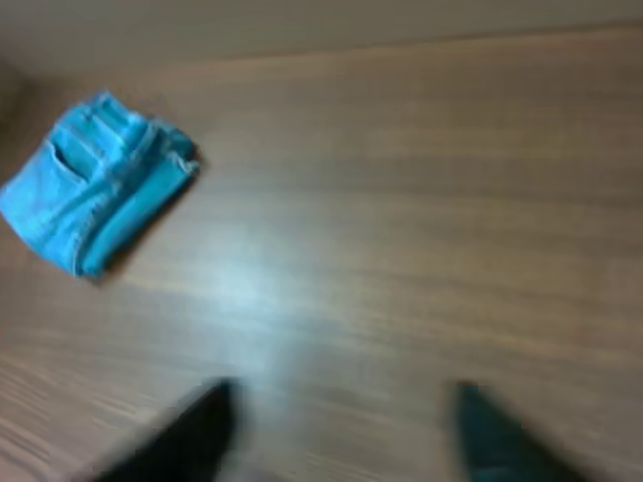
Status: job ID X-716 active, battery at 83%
Operator: Guess how far pixel x=215, y=193 is from the lens.
Robot: around 587mm
Operator: How far does the camera sit from pixel x=209, y=275?
Robot: around 536mm
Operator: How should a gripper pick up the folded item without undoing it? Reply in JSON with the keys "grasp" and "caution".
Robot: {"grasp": "pinch through all the folded layers together", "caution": "lift slowly and keep it level so it does not unfold"}
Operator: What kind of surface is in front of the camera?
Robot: A brown wood-grain surface
Operator: Need depth of the jeans at x=90, y=181 from the camera.
Robot: around 577mm
Operator: Tell me the distance from the viewpoint to pixel x=322, y=74.
Robot: around 606mm
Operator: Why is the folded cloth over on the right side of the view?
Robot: It's actually on the left side of the view, towards the top.
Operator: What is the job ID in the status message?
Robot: The job ID is X-716.
